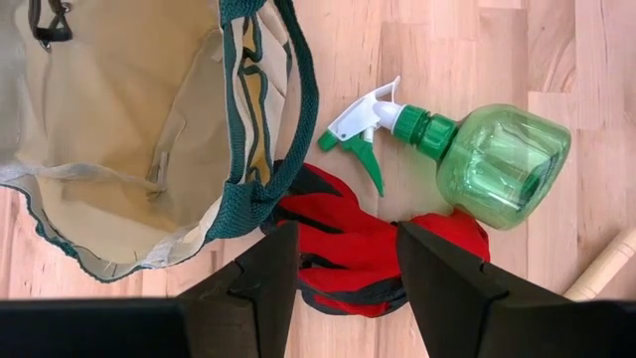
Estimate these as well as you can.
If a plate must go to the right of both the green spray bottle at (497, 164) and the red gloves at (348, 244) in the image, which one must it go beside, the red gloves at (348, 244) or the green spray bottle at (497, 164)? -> The green spray bottle
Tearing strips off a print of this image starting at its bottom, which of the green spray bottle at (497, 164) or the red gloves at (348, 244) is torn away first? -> The red gloves
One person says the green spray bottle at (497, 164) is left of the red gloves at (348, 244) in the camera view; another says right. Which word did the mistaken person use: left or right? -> Left
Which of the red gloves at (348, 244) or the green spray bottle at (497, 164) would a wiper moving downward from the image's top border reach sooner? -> The green spray bottle
